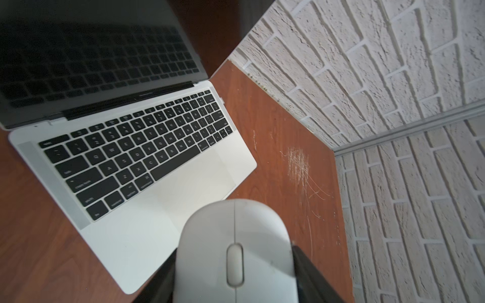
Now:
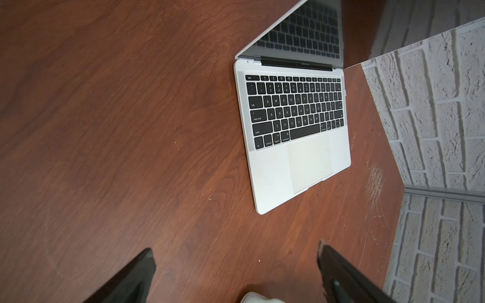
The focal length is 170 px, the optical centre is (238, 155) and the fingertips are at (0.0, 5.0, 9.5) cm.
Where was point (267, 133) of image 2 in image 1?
[110, 192]
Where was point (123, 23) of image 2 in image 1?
out of view
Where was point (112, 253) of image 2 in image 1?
out of view
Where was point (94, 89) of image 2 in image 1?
out of view
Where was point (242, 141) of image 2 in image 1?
[67, 222]
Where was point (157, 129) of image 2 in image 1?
out of view
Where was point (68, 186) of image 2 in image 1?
out of view
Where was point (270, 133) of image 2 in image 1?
[116, 190]
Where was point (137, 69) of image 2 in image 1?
out of view
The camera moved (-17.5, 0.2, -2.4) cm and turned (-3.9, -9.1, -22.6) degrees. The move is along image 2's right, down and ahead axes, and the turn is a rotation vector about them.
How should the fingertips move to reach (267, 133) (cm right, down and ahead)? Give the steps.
Match in image 1: (110, 192)
Lens distortion: small
Without the rotation = (110, 192) rotated by (3.9, 9.1, 22.6) degrees = (146, 136)
Disparity in x = 146 − 267 = -121 px
Pixels from centre = 146 − 238 = -92 px
Depth = (focal length × move right − pixels from centre × move ahead) / disparity = (170 × (-17.5) − (-92) × (-2.4)) / (-121) = (-2975 − 220.8) / (-121) = -3195.8 / (-121) = 26.4 cm
Right of the camera ≈ 4.5 cm
Down from the camera ≈ -3.2 cm
From the fingertips = (right, down, depth) − fingertips = (4.5, -3.2, 26.4) − (0.0, 5.0, 9.5) = (4.5, -8.2, 16.9) cm
Between the fingers? no
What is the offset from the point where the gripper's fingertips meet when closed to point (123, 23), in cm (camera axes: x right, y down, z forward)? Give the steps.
Match in image 1: out of view, so can't triangulate
Depth by eye ≈ 16.8 cm
Right of the camera ≈ -11.3 cm
Down from the camera ≈ -12.3 cm
From the fingertips = (right, down, depth) − fingertips = (-11.3, -12.3, 16.8) − (0.0, 5.0, 9.5) = (-11.3, -17.3, 7.3) cm
Between the fingers? no
